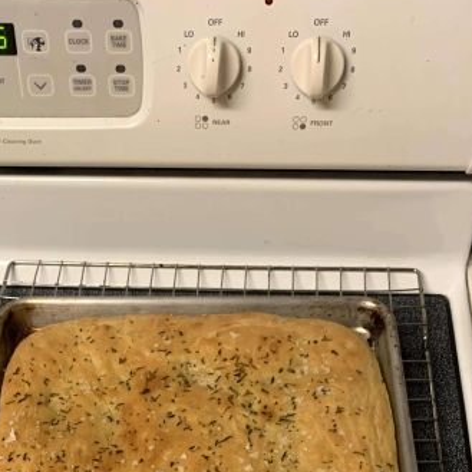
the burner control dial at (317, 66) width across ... 4.8 centimetres
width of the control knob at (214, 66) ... 4.7 centimetres
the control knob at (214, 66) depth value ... 97.3 centimetres
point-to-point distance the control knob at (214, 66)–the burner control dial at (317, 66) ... 8.0 centimetres
